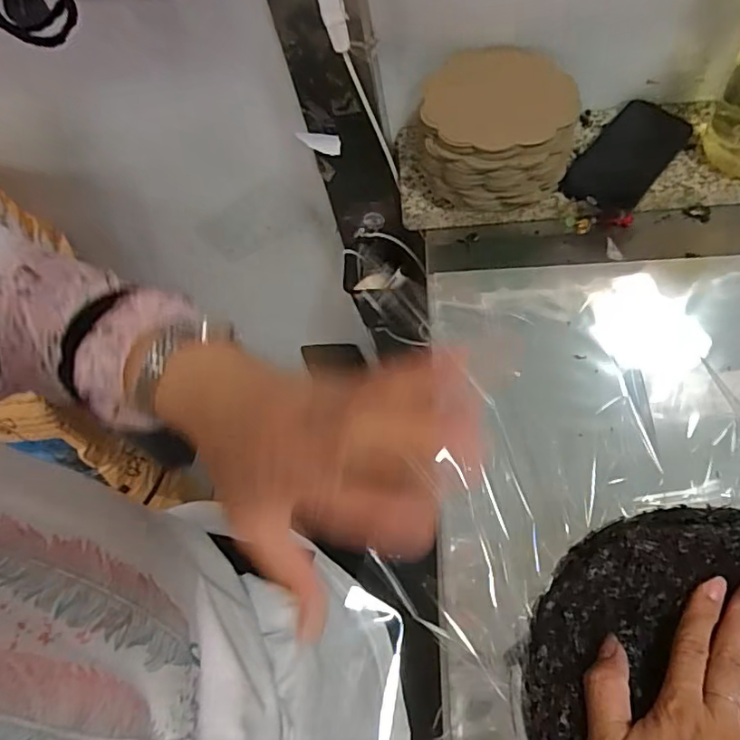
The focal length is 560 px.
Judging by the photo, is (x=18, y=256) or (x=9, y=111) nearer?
(x=18, y=256)

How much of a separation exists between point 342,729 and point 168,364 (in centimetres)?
26.2

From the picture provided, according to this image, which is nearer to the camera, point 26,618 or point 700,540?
point 26,618

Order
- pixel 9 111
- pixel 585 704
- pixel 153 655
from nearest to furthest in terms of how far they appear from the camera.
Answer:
pixel 153 655
pixel 585 704
pixel 9 111

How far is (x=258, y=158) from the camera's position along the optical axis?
0.661 metres

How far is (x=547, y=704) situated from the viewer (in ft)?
0.885

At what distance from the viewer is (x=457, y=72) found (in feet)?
1.740

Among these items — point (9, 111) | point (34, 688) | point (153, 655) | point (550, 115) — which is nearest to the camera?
point (34, 688)

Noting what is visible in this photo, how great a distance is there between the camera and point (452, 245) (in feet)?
1.921

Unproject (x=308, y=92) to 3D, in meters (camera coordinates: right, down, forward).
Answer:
(-0.050, -0.255, 0.551)

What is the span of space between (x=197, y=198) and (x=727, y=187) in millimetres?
607

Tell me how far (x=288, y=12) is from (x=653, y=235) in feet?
1.275

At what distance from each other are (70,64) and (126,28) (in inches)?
2.72

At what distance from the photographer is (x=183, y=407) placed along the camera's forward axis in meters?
0.309

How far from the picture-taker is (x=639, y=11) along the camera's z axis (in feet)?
1.715

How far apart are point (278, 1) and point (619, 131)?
13.85 inches

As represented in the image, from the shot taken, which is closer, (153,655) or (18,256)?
(153,655)

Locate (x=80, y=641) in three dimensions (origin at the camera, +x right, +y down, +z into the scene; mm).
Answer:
(-108, 106, 231)

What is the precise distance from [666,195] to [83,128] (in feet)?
1.986

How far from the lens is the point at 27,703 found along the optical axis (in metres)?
0.204

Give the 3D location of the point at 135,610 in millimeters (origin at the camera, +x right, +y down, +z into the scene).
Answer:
(-96, 103, 252)

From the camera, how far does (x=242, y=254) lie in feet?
2.713

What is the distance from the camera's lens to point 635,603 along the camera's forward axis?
1.003 feet
